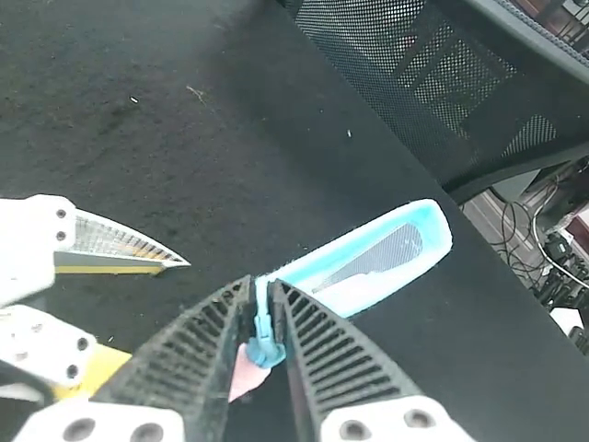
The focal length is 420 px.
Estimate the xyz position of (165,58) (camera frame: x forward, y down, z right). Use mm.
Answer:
(458, -172, -136)

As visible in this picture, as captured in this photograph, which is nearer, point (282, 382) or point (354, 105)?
point (282, 382)

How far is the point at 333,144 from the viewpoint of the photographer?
0.481m

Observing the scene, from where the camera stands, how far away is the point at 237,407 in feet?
1.085

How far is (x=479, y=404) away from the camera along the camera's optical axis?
0.395m

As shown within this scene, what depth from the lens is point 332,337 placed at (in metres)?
0.104

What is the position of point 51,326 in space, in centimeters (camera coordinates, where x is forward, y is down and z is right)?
(14.9, 3.9, -8.4)

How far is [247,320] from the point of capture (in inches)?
5.13

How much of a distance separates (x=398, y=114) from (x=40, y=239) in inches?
18.47

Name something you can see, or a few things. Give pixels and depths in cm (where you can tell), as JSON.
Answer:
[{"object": "pouch", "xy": [369, 263], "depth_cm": 17.3}, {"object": "mesh chair", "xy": [442, 74]}]

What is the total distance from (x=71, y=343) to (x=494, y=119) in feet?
1.457

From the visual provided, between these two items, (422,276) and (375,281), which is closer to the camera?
(375,281)

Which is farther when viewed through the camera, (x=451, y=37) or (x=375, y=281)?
(x=451, y=37)

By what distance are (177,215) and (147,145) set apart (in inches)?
3.13

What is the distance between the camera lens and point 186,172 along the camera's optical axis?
1.329 ft

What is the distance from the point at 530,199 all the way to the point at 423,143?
70.8 centimetres

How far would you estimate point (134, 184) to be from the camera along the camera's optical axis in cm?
38.3

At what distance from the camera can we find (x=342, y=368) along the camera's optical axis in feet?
0.307
